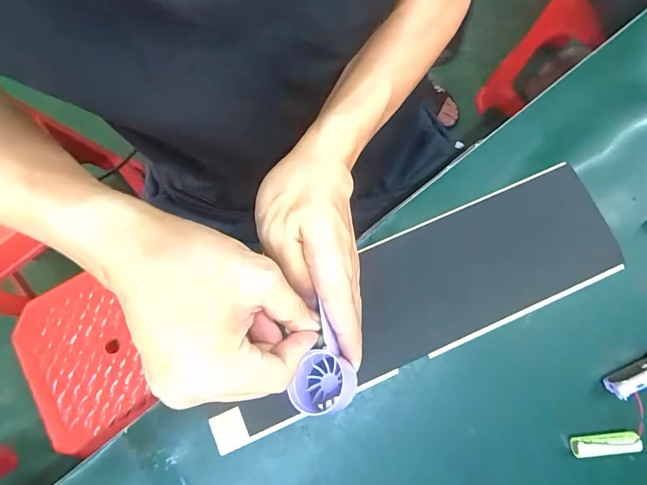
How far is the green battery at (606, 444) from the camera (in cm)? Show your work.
Opposite edges: (569, 448), (642, 440)
True span ~ 5.8 cm
Span in the image = sqrt((642 - 569)**2 + (448 - 440)**2) = 73 px
Focal length ~ 390 px
Distance = focal length * true span / span in the image = 390 * 5.8 / 73 = 31.0 cm
